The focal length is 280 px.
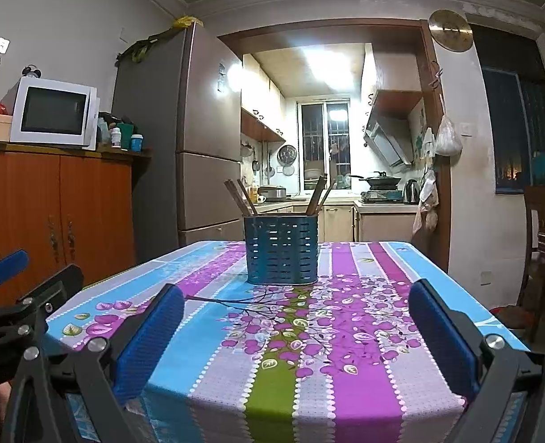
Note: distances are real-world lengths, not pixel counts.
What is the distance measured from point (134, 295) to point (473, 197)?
1.80 metres

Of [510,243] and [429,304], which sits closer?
[429,304]

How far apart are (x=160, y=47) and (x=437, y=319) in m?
1.60

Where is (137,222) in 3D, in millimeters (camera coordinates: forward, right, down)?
(1272, -688, 11)

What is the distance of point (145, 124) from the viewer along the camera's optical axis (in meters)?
1.23

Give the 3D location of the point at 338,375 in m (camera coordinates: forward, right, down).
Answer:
(0.247, 0.065, 0.162)

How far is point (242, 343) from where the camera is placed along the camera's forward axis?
0.33 metres

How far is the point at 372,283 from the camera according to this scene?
1.679 feet

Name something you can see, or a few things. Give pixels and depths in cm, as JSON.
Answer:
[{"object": "chopsticks", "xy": [237, 198], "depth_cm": 53.3}]

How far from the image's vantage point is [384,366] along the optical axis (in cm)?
25.0

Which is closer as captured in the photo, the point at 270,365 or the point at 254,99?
the point at 270,365

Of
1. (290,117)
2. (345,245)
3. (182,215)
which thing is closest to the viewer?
(345,245)

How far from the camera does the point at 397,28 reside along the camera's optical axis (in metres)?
1.41

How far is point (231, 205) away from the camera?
5.093 feet

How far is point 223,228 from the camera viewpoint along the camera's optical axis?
1.46 m

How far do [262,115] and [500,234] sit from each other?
244.4 cm

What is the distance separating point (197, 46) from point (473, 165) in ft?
5.74

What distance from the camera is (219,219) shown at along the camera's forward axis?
1.43 metres
